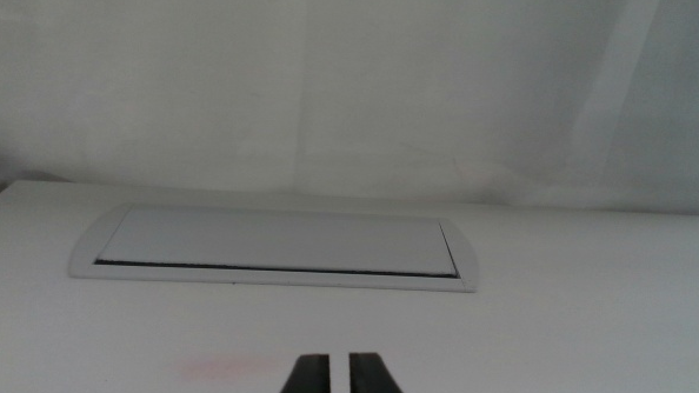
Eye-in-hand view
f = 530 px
Prompt: Give the depth of point (260, 154) relative to the camera. (Unit: cm)
Response: 55 cm

Prompt: From where this photo was taken, how far away is point (466, 325) in cm?
Response: 40 cm

Prompt: I want to know how far point (607, 293) is from the camera. (Unit: cm)
Response: 45 cm

